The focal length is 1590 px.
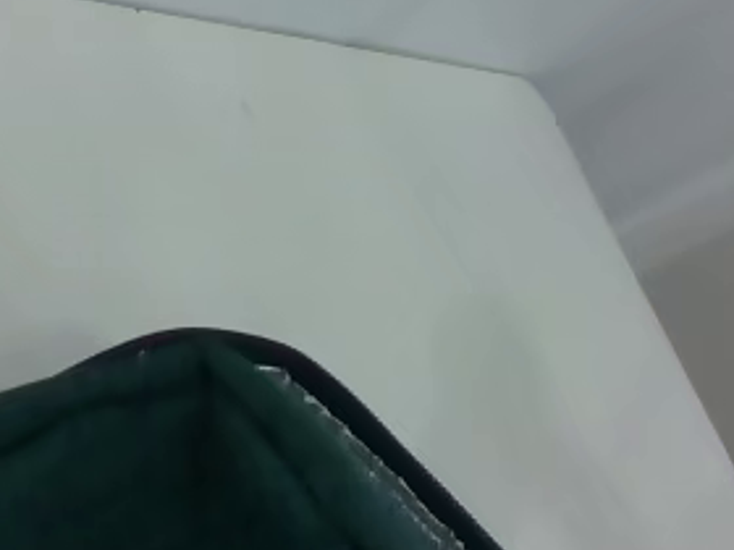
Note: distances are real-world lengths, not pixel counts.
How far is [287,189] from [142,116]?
85 millimetres

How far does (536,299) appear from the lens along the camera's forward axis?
0.802 metres

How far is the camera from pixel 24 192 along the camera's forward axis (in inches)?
20.19

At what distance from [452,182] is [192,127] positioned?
0.204m

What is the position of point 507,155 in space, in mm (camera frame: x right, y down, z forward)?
(74, -63, 859)

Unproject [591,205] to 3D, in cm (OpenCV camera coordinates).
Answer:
(12.6, -4.0, 92.7)

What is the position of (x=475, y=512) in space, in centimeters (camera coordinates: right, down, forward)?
(4.4, 9.7, 65.9)

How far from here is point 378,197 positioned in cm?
71.7

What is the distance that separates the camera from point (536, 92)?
3.068ft

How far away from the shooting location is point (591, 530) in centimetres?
73.6

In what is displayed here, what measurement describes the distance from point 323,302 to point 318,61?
143 millimetres

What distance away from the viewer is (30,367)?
1.565 feet

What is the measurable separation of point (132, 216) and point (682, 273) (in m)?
1.166

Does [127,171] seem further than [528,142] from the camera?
No

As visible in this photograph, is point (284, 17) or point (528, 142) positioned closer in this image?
point (284, 17)

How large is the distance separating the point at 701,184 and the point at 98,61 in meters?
0.901

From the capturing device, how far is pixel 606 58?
3.144 feet

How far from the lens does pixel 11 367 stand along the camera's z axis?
0.471 metres

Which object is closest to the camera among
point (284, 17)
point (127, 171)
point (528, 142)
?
point (127, 171)

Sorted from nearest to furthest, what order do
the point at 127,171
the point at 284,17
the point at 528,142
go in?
the point at 127,171, the point at 284,17, the point at 528,142

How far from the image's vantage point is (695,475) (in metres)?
0.864

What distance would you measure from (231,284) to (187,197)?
0.119 ft
